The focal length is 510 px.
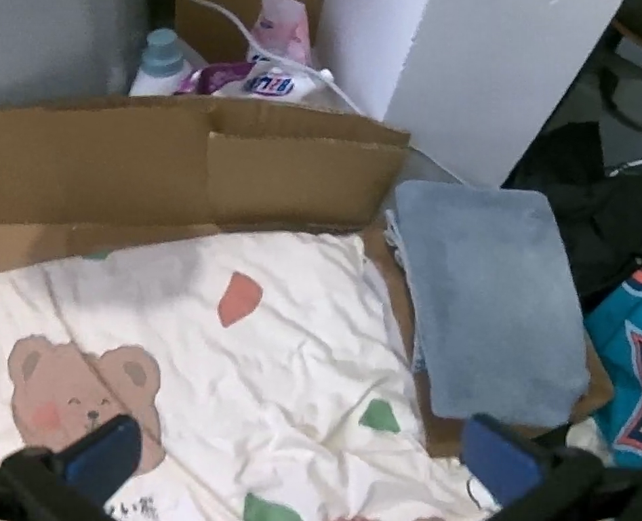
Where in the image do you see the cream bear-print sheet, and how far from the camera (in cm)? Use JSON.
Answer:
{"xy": [184, 353], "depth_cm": 60.6}

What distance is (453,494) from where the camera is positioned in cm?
56.5

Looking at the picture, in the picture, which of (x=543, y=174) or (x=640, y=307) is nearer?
(x=640, y=307)

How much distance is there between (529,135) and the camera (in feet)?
2.124

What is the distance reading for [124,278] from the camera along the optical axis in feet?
2.108

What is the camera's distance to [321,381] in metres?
0.622

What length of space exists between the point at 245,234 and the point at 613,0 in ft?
1.932

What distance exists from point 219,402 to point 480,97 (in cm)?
49.6

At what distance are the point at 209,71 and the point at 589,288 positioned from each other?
0.617 m

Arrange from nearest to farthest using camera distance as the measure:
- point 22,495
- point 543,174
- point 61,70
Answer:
point 22,495
point 61,70
point 543,174

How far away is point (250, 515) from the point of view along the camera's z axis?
1.680 feet

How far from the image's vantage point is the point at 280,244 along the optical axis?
2.325ft

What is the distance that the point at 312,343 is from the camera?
64.7 cm

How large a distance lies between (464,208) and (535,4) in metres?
0.267

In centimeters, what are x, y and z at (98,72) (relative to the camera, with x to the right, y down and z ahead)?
(-28.2, -24.5, 56.6)

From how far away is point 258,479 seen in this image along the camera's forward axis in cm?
53.7

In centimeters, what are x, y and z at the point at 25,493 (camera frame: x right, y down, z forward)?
(-5.0, 3.9, 6.8)
